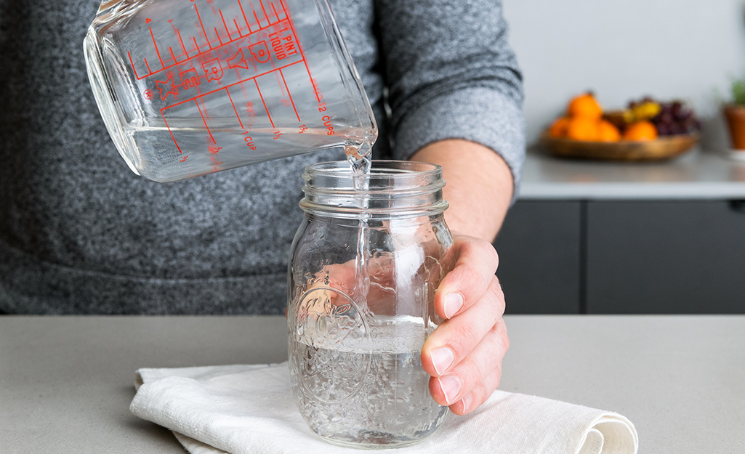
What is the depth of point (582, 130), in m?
2.158
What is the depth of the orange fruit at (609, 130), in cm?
214.6
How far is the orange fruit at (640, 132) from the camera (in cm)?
211.7
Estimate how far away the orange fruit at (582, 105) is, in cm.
221.9
